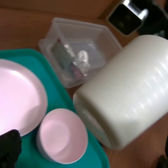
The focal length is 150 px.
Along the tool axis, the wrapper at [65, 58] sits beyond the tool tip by 0.36 meters.
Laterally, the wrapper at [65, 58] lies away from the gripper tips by 0.08 meters to the left.
